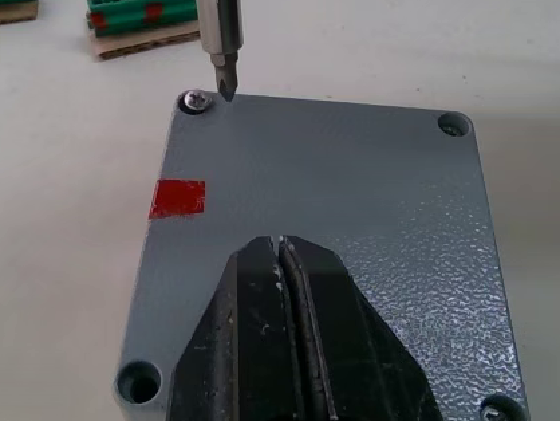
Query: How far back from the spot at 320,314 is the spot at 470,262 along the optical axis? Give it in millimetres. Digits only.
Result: 37
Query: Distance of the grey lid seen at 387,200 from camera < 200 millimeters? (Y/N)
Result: Y
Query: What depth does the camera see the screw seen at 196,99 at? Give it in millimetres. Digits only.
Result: 127
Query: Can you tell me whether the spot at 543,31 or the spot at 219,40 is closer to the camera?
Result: spot at 219,40
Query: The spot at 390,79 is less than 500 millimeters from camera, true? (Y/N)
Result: Y
